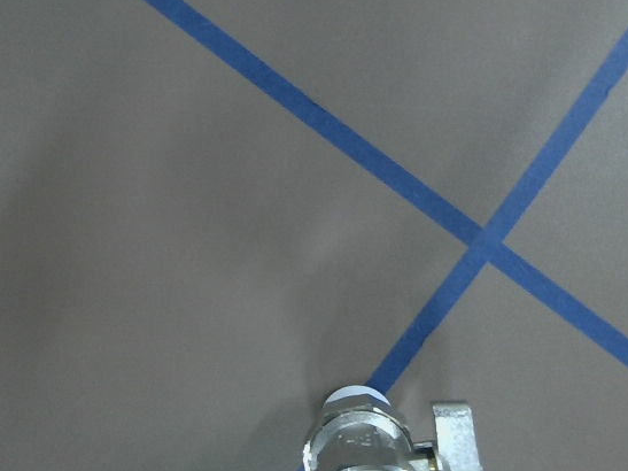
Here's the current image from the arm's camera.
From the lens, point column 536, row 160 is about 22.7 cm away.
The photo places point column 326, row 348 at a depth of 23.5 cm.
In camera coordinates, point column 622, row 316 has a depth of 22.7 cm.
By my estimate, point column 106, row 134 is 23.7 cm from the camera.
